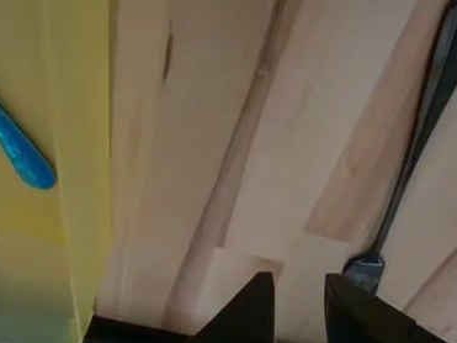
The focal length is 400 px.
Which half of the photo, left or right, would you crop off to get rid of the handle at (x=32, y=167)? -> left
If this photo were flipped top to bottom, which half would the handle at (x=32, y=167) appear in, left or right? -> left
